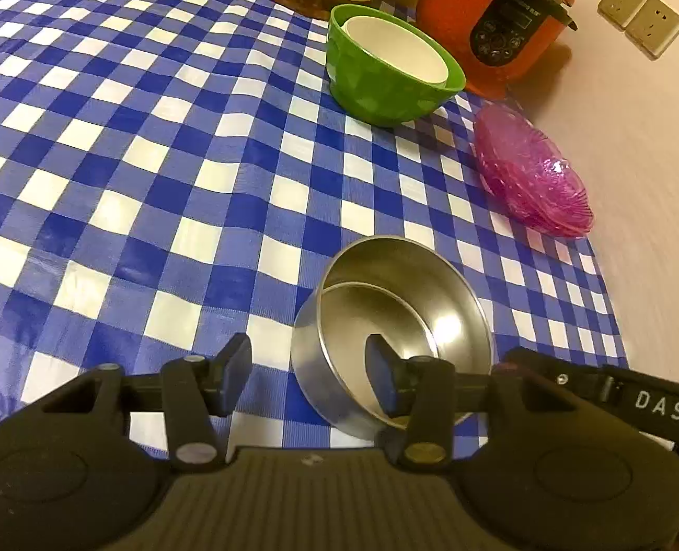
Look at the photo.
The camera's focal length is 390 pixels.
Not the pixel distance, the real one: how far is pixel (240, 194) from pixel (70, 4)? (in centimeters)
~33.3 centimetres
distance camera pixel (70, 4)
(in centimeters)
~27.5 centimetres
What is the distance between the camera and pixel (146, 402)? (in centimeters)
~9.0 centimetres
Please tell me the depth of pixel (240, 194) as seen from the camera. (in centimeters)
~25.7 centimetres
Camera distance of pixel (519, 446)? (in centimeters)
~6.2 centimetres
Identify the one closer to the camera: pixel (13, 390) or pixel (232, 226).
pixel (13, 390)
